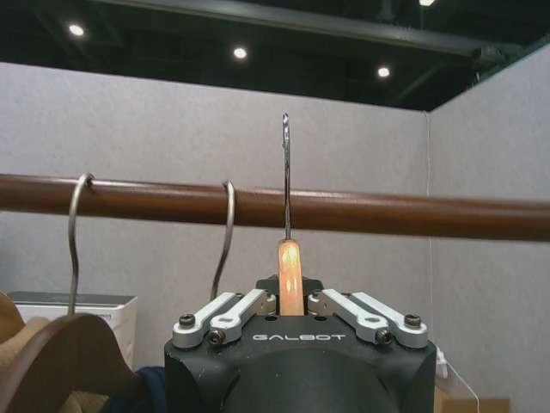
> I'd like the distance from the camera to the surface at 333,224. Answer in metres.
Close to 0.189 m.
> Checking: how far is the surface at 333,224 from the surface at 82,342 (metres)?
Roughly 0.169 m.
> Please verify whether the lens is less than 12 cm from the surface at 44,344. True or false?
False
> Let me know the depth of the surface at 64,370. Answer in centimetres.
18.9 cm.
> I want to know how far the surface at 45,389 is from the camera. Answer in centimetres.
It's roughly 17.4 cm from the lens.
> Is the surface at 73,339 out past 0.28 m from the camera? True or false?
False
